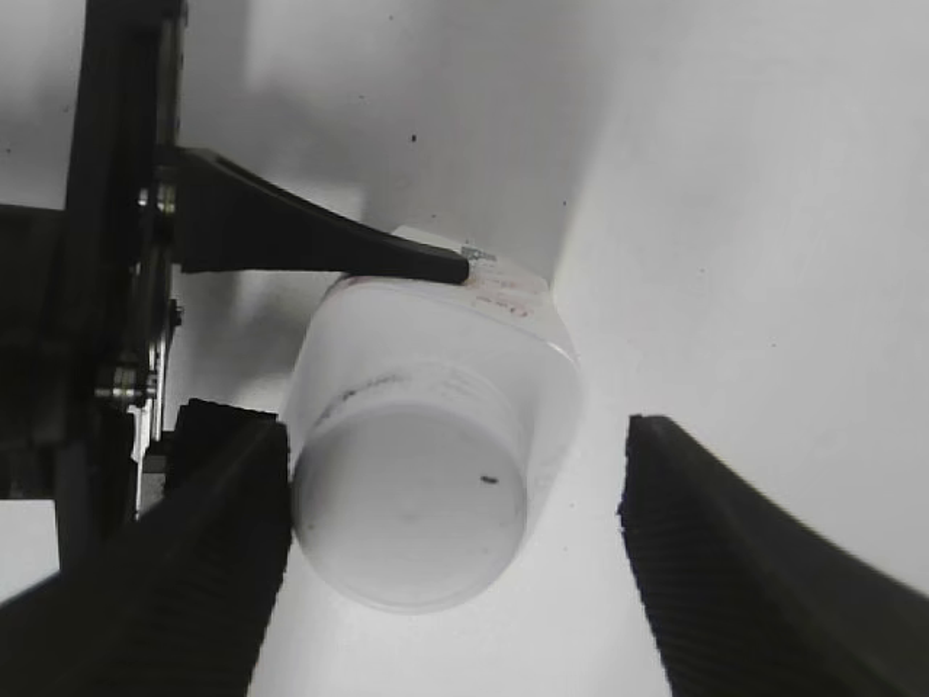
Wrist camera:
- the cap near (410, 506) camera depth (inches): 5
